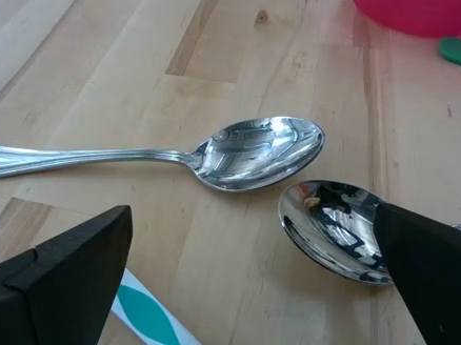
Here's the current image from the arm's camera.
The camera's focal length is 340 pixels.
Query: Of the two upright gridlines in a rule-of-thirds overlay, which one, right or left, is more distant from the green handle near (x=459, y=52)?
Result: Left.
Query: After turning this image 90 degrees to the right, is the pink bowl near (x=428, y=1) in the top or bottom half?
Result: Bottom.
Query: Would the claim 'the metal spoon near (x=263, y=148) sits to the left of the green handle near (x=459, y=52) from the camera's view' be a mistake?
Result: No.
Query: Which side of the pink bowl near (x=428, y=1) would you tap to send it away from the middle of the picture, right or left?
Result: Left.
